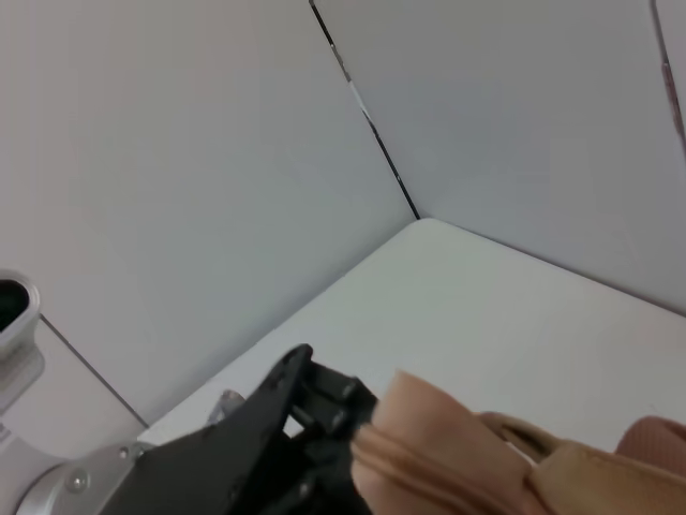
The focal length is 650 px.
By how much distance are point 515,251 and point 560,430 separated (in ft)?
0.743

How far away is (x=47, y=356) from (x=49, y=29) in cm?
31.3

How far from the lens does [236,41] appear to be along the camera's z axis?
649mm

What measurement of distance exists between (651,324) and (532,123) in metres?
0.180

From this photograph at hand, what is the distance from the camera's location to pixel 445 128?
60.7 cm

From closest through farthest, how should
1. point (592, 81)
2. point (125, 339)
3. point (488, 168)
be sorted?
point (592, 81) < point (488, 168) < point (125, 339)

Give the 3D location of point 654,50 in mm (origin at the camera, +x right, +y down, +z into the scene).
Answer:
(166, -114, 359)

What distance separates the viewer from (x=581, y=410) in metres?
0.474

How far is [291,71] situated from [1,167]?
0.292 metres

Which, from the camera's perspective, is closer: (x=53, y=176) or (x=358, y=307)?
(x=53, y=176)

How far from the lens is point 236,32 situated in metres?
0.646

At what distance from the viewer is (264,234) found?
72.7 cm

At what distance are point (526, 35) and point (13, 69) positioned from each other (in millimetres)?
430

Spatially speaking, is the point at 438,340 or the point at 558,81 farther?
the point at 438,340

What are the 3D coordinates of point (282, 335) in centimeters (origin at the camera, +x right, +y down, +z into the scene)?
(-7.6, 8.6, 72.8)

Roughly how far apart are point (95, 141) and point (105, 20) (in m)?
0.108

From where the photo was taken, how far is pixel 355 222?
2.541 ft

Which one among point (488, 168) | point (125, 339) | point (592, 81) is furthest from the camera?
point (125, 339)

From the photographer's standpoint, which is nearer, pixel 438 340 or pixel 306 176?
pixel 438 340

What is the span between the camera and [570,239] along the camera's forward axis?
55.9 cm

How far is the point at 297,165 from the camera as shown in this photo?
2.364 feet

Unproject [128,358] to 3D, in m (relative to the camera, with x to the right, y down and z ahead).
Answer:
(-0.237, 0.107, 0.698)

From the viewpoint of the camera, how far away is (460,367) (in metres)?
0.563
